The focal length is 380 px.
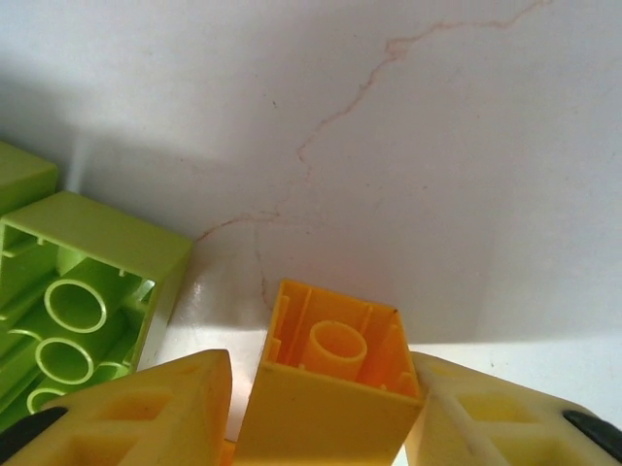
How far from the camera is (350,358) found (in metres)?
0.078

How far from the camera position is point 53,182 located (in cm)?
8.5

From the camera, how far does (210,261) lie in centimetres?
9.7

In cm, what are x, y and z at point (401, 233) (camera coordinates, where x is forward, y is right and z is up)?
(9.1, 2.2, 0.0)

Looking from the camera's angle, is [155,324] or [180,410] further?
[155,324]

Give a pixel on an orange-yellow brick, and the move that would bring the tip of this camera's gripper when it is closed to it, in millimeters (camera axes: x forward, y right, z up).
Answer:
(335, 373), offset (-16, 4, 5)

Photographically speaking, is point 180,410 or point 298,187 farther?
point 298,187

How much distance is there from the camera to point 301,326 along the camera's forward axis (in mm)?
93

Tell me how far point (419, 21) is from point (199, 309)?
85 millimetres

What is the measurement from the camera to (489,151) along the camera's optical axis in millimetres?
83

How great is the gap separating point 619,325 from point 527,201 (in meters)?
0.045

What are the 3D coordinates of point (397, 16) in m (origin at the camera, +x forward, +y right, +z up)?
(0.074, 0.017, 0.042)

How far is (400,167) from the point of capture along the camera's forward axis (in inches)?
3.36

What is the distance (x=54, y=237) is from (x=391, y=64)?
0.074 meters

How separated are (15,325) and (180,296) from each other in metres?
0.036

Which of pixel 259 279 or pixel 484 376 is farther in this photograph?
pixel 259 279

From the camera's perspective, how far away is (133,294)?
8.6 centimetres

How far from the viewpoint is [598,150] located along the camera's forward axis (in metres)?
0.081
